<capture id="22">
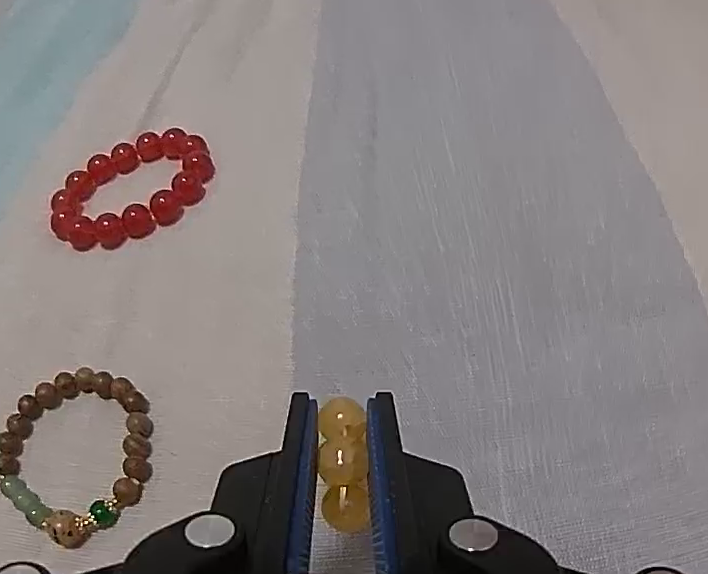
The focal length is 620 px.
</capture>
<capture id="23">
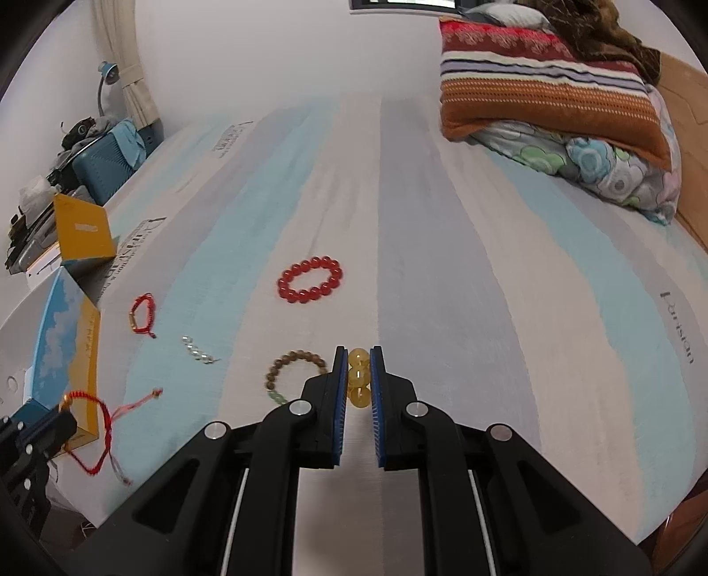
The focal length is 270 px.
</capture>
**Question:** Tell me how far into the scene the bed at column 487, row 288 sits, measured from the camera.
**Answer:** Depth: 29.9 centimetres.

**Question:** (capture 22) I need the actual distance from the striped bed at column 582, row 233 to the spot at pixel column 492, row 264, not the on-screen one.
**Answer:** Around 4.0 centimetres, point to point.

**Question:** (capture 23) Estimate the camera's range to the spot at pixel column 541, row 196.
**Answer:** The camera is 46.1 centimetres from the spot at pixel column 541, row 196.

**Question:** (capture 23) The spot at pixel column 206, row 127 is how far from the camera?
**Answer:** I'd estimate 85.5 centimetres.

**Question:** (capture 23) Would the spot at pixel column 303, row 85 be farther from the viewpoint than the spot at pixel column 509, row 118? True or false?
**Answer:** true

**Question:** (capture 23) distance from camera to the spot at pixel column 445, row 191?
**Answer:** The camera is 46.7 centimetres from the spot at pixel column 445, row 191.

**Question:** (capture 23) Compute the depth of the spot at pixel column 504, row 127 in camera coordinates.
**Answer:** About 54.8 centimetres.

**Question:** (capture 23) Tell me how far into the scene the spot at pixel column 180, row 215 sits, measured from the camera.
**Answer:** Maybe 48.3 centimetres.

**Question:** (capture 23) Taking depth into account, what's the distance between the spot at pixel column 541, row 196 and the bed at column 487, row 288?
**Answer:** 34.3 centimetres or so.

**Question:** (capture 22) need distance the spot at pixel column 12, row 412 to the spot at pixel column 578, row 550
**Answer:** Around 19.6 centimetres, point to point.

